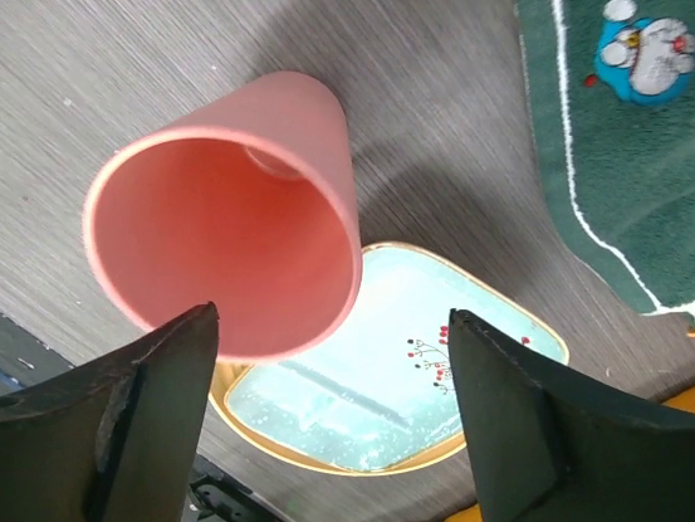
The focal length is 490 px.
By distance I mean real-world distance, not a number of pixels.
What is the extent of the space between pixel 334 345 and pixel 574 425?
239mm

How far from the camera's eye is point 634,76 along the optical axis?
200 millimetres

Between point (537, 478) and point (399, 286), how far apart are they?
0.178 m

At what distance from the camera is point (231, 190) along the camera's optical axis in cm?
24.0

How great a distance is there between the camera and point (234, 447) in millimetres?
417

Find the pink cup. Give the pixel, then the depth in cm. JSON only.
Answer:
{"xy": [231, 238], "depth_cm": 22.0}

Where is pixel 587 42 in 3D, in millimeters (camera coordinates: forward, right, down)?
(211, 103, -94)

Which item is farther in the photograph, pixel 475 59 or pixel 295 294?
pixel 475 59

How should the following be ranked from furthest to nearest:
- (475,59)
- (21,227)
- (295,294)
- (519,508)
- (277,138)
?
(21,227), (475,59), (295,294), (277,138), (519,508)

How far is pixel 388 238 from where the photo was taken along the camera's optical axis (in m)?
0.292

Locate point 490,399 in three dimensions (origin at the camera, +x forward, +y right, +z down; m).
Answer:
(0.107, 0.031, 0.030)

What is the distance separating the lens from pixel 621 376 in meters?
0.341

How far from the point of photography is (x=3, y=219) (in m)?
0.304

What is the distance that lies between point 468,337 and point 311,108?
109 mm

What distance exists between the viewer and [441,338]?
0.938 feet

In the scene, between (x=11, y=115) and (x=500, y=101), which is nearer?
(x=500, y=101)

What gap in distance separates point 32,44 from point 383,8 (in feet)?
0.584

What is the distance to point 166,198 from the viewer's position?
0.605 ft
